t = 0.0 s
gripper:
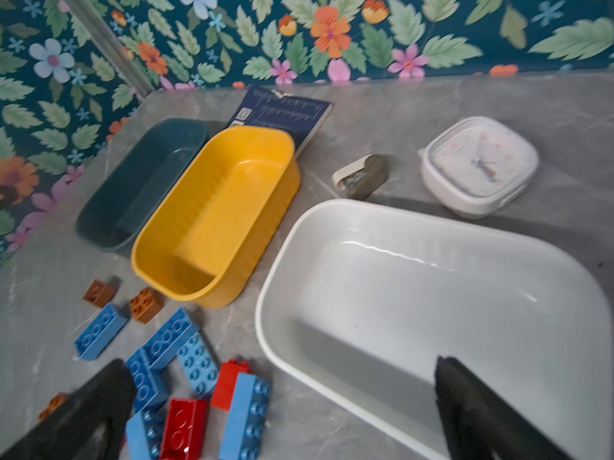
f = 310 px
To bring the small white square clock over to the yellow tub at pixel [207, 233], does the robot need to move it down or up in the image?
down
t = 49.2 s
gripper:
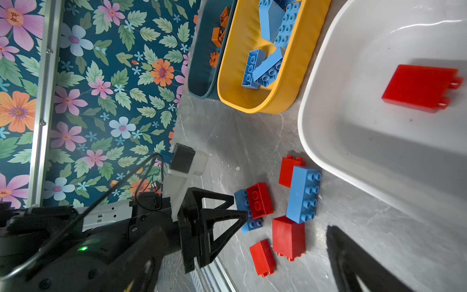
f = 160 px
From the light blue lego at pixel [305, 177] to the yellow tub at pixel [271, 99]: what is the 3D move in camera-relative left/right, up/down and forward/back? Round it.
4 centimetres to the left, 9 centimetres up and 2 centimetres forward
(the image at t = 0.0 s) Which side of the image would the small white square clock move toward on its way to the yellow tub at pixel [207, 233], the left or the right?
left
